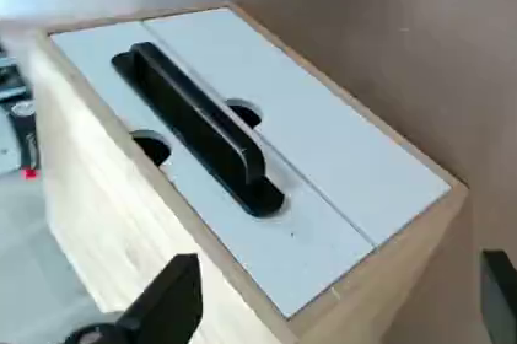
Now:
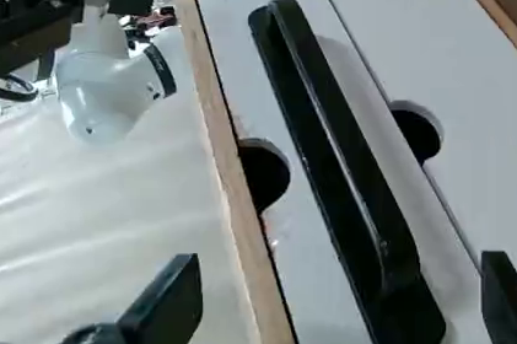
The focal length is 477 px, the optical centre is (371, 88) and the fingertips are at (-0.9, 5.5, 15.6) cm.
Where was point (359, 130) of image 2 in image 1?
[216, 103]
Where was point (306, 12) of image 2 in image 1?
[161, 49]
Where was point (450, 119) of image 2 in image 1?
[264, 104]
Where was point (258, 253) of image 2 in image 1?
[165, 184]
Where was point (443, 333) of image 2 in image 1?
[283, 198]
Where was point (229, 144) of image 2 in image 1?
[124, 135]
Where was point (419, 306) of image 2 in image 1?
[266, 191]
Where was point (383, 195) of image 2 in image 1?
[239, 130]
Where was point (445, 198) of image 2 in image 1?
[268, 141]
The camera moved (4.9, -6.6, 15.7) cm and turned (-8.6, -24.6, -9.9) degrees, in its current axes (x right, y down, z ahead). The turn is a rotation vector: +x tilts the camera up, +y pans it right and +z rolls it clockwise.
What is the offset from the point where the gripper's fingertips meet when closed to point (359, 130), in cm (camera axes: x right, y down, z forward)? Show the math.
Match in image 1: (216, 103)
Lens distortion: small
Without the rotation = (216, 103) rotated by (8.6, 24.6, 9.9) degrees = (431, 23)
Parallax in y = 23 − 130 = -107 px
Pixels from centre = 23 − 88 = -65 px
Depth = (focal length × move down − pixels from centre × move ahead) / parallax = (477 × (-6.6) − (-65) × 15.7) / (-107) = (-3148.2 − (-1020.5)) / (-107) = -2127.7 / (-107) = 19.9 cm
Right of the camera = (x − centre x) × depth / focal length = (359 − 371) × 19.9 / 477 = -0.5 cm
Down from the camera = (y − centre y) × depth / focal length = (130 − 88) × 19.9 / 477 = 1.8 cm
From the fingertips = (right, down, depth) − fingertips = (-0.5, 1.8, 19.9) − (-0.9, 5.5, 15.6) = (0.4, -3.7, 4.3) cm
Is that point where the fingertips would close? no
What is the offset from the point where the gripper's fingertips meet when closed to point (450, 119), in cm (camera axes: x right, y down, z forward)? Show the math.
Match in image 1: (264, 104)
Lens distortion: small
Without the rotation = (264, 104) rotated by (8.6, 24.6, 9.9) degrees = (477, 31)
Parallax in y = 31 − 119 = -88 px
Pixels from centre = 31 − 88 = -57 px
Depth = (focal length × move down − pixels from centre × move ahead) / parallax = (477 × (-6.6) − (-57) × 15.7) / (-88) = (-3148.2 − (-894.9)) / (-88) = -2253.3 / (-88) = 25.6 cm
Right of the camera = (x − centre x) × depth / focal length = (450 − 371) × 25.6 / 477 = 4.2 cm
Down from the camera = (y − centre y) × depth / focal length = (119 − 88) × 25.6 / 477 = 1.7 cm
From the fingertips = (right, down, depth) − fingertips = (4.2, 1.7, 25.6) − (-0.9, 5.5, 15.6) = (5.1, -3.8, 10.0) cm
Is that point where the fingertips would close? no
